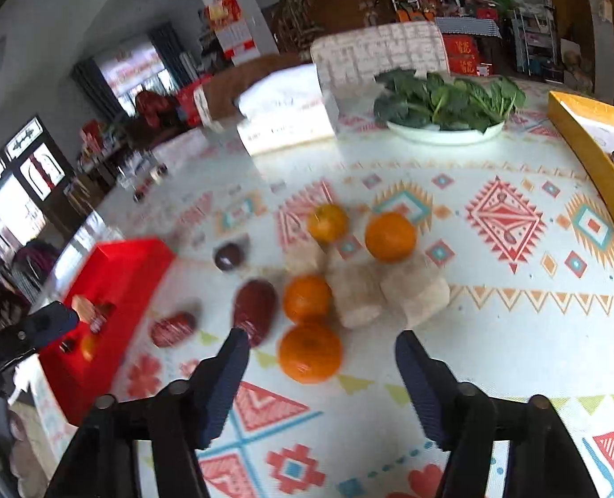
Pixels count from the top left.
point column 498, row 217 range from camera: 17.9 centimetres
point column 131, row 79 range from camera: 413.5 centimetres
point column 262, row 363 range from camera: 17.2 centimetres
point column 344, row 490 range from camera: 10.1 centimetres
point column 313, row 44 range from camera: 67.6 centimetres
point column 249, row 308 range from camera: 17.4 centimetres
